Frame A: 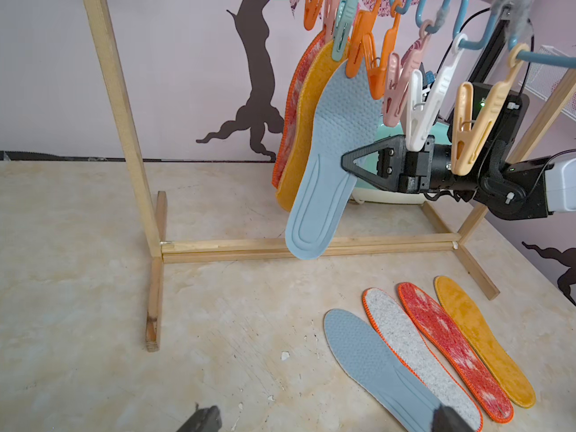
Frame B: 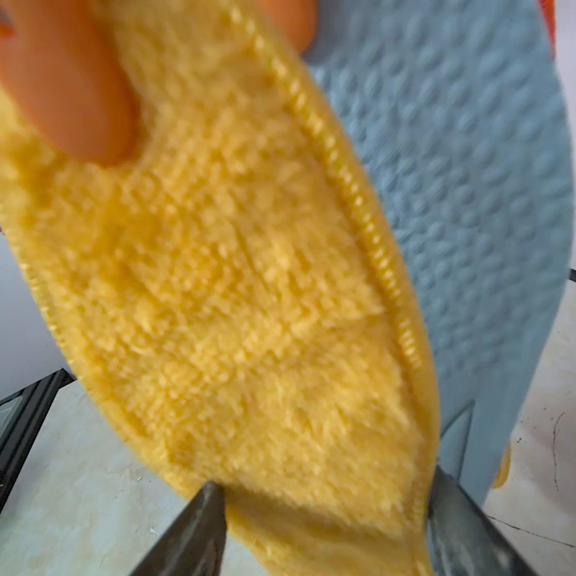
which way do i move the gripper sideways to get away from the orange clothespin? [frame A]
left
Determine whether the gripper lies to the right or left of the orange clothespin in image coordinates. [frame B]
right
